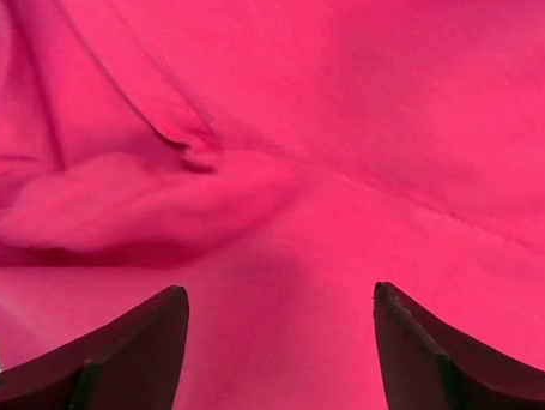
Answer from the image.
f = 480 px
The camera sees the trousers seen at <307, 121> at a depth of 0.24 meters.
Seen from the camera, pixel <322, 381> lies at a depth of 0.25 meters.
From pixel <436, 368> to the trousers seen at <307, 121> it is 0.17 meters.
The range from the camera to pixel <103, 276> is 0.24 meters.
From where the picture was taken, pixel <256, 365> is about 0.25 meters away.
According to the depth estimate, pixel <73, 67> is 0.28 meters from the camera.
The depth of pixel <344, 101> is 0.23 meters.
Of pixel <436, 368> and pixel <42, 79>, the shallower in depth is pixel <436, 368>.
